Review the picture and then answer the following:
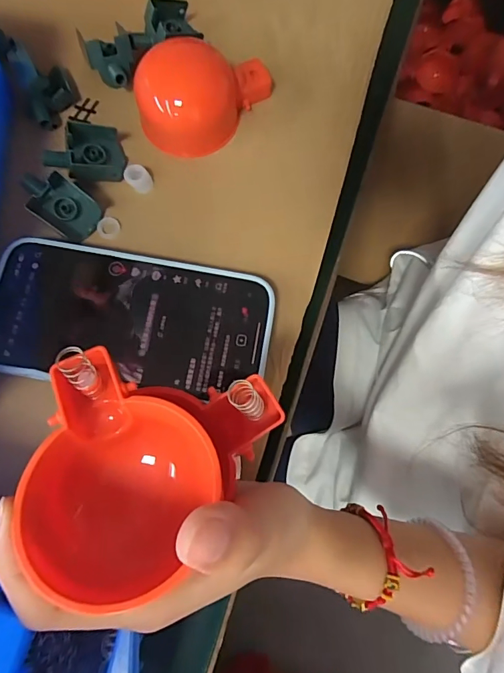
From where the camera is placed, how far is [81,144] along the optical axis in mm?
258

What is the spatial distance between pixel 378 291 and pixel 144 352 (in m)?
0.32

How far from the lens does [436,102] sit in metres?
0.62

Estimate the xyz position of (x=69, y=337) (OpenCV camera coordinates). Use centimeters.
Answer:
(-9.5, 0.1, 22.8)

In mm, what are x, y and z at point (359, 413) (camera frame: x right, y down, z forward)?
(98, 71, 399)

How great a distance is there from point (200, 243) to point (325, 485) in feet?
0.84

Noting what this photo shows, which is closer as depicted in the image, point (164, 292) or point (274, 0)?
point (164, 292)

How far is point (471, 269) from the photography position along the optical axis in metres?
0.26

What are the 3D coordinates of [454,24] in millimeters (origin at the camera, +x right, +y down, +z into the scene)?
(294, -452, 632)

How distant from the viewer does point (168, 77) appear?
253 millimetres

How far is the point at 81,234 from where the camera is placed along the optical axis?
9.98 inches

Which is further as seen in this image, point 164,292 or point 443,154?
point 443,154

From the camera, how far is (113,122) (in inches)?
10.90

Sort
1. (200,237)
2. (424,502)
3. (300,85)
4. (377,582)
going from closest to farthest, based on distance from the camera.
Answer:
(377,582)
(200,237)
(300,85)
(424,502)

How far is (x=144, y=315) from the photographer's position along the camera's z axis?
23.4cm

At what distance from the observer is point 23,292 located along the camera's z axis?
235 mm

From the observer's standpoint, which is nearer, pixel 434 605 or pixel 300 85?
pixel 434 605

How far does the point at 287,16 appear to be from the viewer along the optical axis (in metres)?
0.30

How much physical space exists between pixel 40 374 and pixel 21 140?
0.14 m

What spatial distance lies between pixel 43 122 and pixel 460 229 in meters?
0.28

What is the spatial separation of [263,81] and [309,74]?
0.131ft

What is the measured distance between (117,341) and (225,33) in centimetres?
22.4

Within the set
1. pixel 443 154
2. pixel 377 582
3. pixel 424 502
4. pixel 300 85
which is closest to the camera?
pixel 377 582
